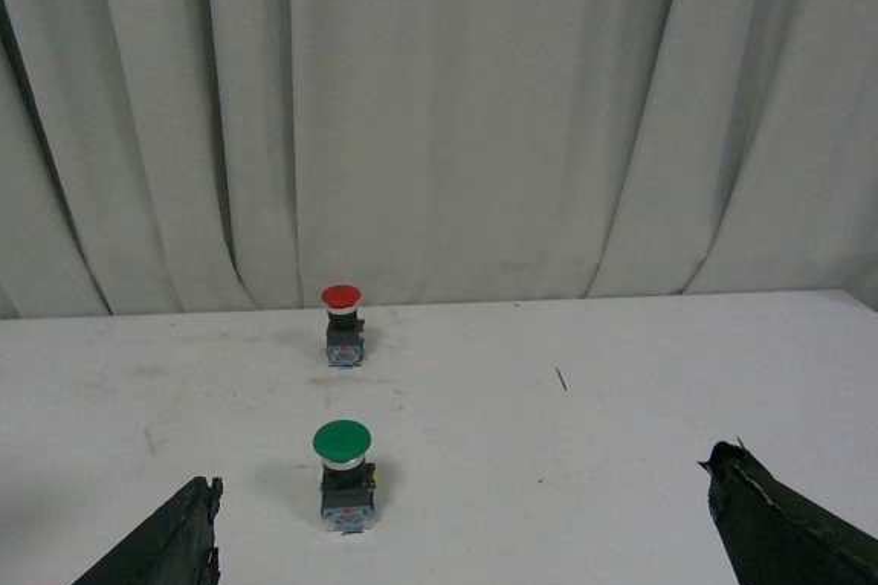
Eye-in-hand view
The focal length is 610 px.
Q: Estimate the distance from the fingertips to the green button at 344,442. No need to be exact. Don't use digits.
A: Thirty-one centimetres
